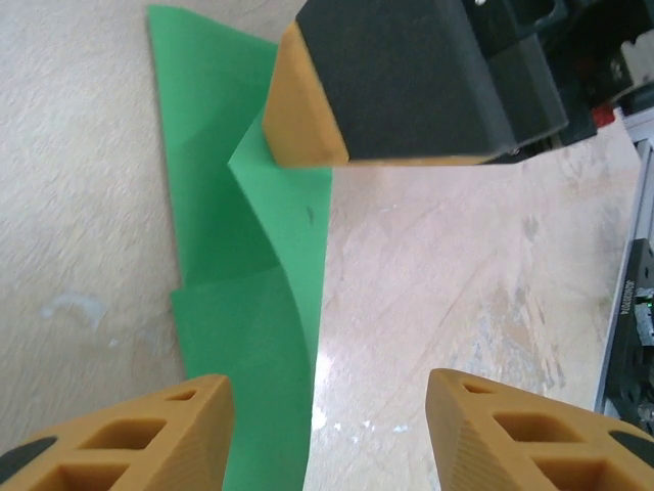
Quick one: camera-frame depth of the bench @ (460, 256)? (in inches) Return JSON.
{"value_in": 8.7}

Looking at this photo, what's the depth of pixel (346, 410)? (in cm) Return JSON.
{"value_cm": 15.6}

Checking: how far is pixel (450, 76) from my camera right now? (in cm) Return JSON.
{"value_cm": 8.0}

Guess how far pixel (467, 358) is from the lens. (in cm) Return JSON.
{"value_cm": 20.7}

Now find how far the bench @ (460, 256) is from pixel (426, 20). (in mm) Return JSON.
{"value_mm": 161}

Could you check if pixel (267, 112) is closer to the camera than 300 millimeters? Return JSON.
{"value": true}

